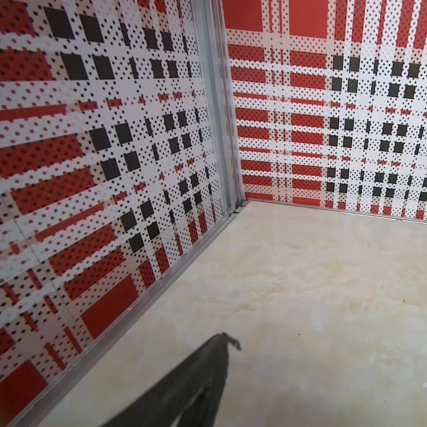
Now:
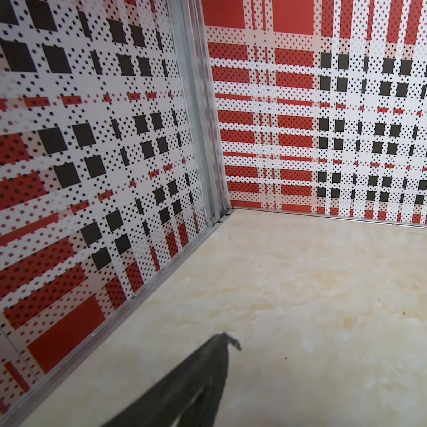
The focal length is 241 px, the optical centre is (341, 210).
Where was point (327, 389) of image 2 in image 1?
[335, 361]
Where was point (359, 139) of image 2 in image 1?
[367, 137]
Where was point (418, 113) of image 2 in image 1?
[424, 114]
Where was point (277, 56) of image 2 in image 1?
[292, 58]
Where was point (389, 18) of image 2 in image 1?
[400, 23]
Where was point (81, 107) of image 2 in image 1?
[121, 108]
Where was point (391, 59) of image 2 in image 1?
[400, 63]
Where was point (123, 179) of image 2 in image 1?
[154, 172]
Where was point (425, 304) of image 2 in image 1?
[424, 293]
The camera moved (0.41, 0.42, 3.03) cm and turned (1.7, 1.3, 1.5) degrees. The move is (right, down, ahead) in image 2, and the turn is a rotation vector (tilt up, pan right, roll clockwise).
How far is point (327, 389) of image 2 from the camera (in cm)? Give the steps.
In image 1: (335, 361)
Lens distortion: small, but non-square pixels can throw off triangulation
Depth ~ 22.0 cm
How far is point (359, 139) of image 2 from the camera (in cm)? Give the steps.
In image 1: (367, 137)
Lens distortion: small, but non-square pixels can throw off triangulation
Depth ~ 48.7 cm
